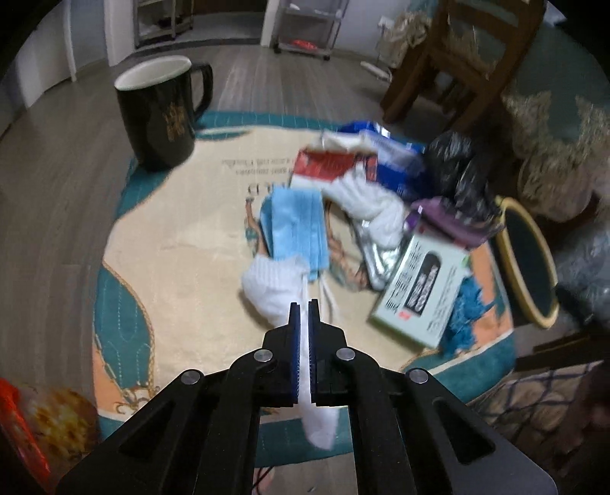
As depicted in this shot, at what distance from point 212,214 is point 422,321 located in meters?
0.221

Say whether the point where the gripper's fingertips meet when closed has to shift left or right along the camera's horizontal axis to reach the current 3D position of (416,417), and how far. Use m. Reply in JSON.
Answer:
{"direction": "right", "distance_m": 0.031}

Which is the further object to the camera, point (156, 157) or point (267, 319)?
point (156, 157)

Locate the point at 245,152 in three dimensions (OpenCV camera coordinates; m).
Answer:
(-0.072, -0.120, 0.259)

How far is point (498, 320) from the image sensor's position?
0.232 m

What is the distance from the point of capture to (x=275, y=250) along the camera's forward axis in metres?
0.196

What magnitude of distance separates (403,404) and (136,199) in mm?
276

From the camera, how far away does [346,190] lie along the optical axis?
23.2 cm

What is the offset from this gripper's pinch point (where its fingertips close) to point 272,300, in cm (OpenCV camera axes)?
(-2.5, 0.2, 4.2)

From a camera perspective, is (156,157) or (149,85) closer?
(149,85)

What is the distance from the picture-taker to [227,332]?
6.74 inches

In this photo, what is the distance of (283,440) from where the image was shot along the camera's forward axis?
136 mm

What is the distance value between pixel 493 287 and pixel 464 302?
0.139 meters

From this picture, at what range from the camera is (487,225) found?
7.69 inches

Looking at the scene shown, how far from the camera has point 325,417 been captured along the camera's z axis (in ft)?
0.475

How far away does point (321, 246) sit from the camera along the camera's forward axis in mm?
204

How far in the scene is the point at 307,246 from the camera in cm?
20.3

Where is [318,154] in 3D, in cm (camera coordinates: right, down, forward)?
(1.4, -10.1, 23.0)

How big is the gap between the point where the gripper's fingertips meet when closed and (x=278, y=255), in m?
0.076

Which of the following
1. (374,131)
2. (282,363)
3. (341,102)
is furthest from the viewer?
(341,102)

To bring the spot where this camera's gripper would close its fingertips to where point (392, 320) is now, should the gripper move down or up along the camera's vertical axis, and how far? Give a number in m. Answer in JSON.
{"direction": "down", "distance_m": 0.024}

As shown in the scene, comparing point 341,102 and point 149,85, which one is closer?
point 149,85

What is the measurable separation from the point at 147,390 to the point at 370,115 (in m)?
1.041

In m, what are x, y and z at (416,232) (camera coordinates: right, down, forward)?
(0.108, -0.019, 0.212)

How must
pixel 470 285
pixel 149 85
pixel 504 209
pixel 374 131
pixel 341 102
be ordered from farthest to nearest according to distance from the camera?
pixel 341 102 > pixel 504 209 > pixel 374 131 > pixel 470 285 > pixel 149 85

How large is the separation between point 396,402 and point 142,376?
0.184m

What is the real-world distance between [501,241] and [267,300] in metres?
0.346
